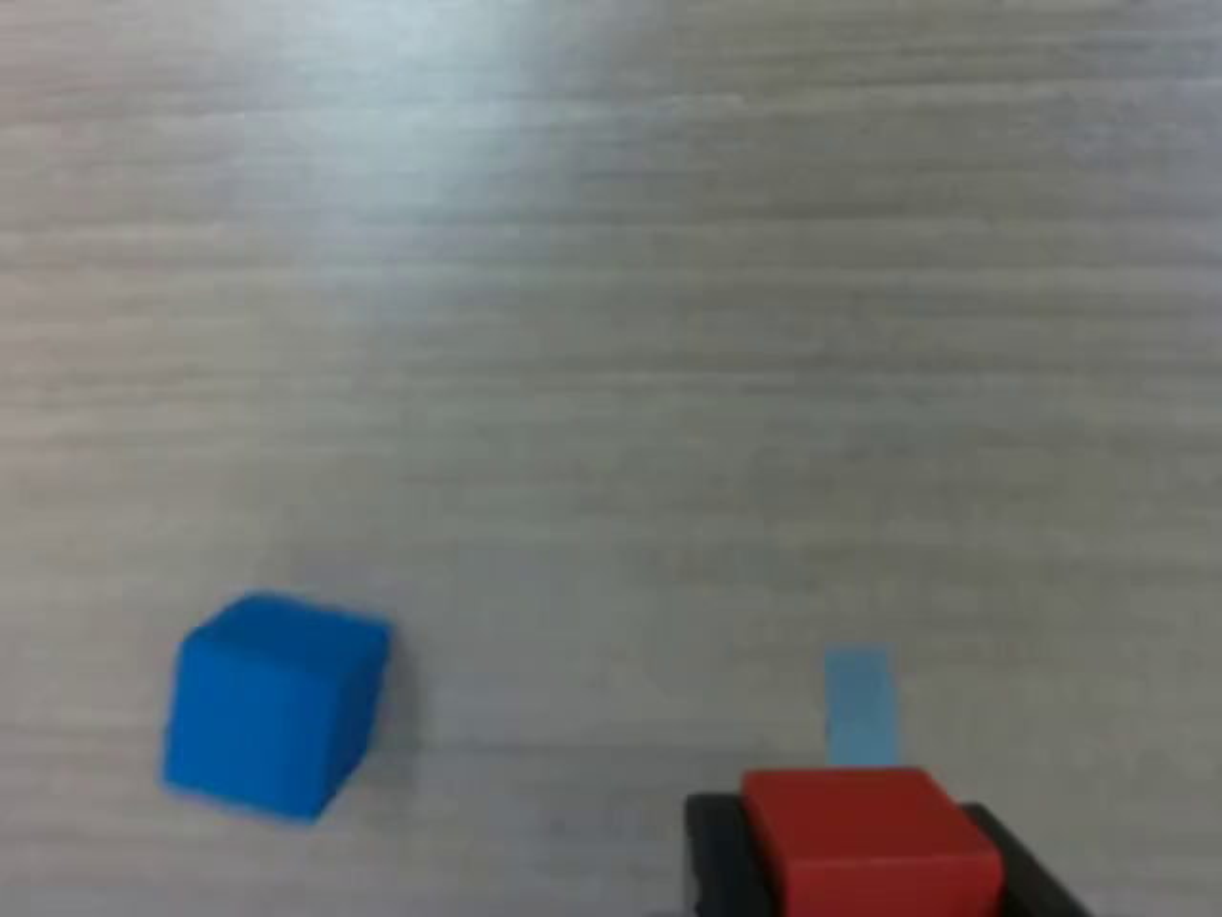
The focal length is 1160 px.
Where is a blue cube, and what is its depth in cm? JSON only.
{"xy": [277, 688], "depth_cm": 17.4}
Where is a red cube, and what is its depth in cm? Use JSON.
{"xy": [860, 841], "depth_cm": 13.4}
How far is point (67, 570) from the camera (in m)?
0.20
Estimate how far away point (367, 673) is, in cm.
18.8
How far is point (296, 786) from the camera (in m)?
0.18
